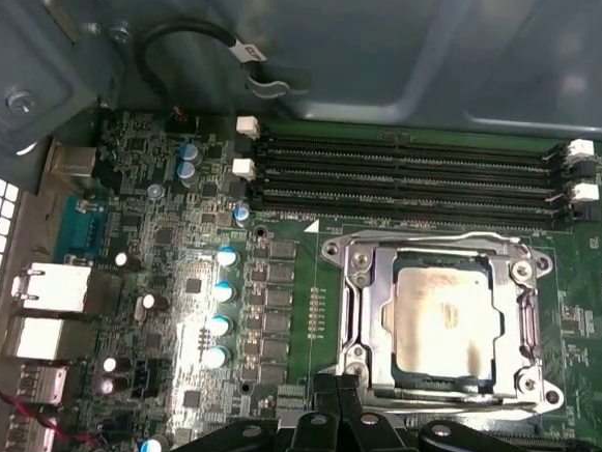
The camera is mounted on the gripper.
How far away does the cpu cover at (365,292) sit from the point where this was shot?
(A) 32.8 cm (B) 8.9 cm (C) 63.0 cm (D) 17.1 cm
D
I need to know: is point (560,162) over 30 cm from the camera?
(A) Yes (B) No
B
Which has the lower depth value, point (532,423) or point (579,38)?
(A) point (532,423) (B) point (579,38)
B
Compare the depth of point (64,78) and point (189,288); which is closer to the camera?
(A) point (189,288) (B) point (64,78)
B
